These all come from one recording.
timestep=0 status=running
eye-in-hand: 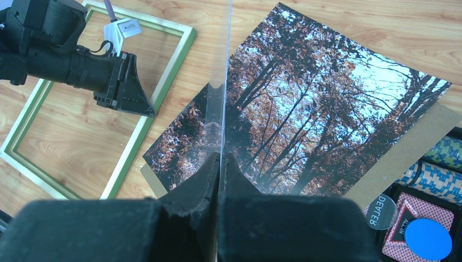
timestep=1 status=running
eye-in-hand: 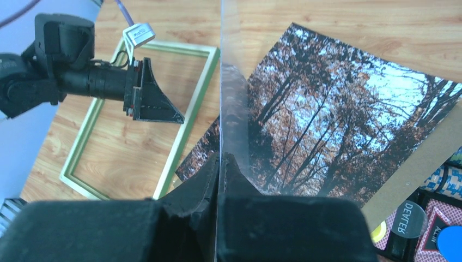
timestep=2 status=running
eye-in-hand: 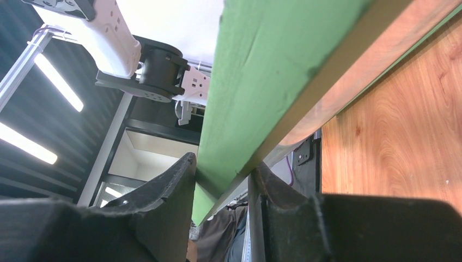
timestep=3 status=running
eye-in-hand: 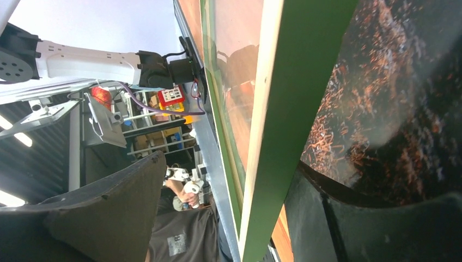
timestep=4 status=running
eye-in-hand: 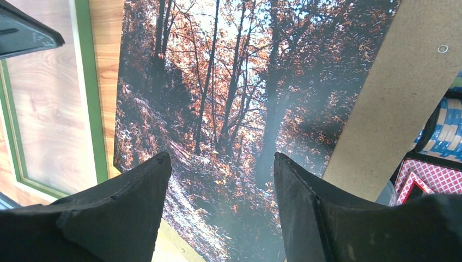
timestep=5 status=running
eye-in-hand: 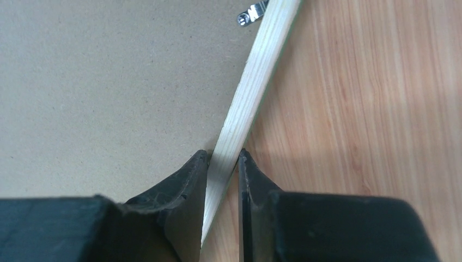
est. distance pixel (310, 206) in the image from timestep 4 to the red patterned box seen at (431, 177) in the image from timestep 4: 14.9 centimeters
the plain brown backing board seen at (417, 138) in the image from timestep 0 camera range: 29.2 centimeters
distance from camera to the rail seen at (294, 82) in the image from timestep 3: 7.2 centimeters
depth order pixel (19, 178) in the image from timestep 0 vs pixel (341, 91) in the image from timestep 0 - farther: pixel (19, 178) in the image from timestep 0
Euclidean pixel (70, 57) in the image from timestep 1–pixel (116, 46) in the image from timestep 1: 40.2 centimeters
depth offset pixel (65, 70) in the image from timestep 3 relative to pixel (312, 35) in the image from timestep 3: 41.5 centimeters
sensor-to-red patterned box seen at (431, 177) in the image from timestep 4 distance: 16.8 centimeters
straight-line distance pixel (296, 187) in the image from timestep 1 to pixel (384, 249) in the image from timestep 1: 14.1 centimeters
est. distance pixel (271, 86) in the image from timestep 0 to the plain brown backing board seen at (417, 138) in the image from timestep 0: 21.2 centimeters
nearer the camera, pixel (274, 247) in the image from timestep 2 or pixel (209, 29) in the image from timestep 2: pixel (274, 247) in the image from timestep 2
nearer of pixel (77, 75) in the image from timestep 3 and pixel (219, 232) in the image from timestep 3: pixel (77, 75) in the image from timestep 3
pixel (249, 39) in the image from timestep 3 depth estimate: 25.7 centimeters
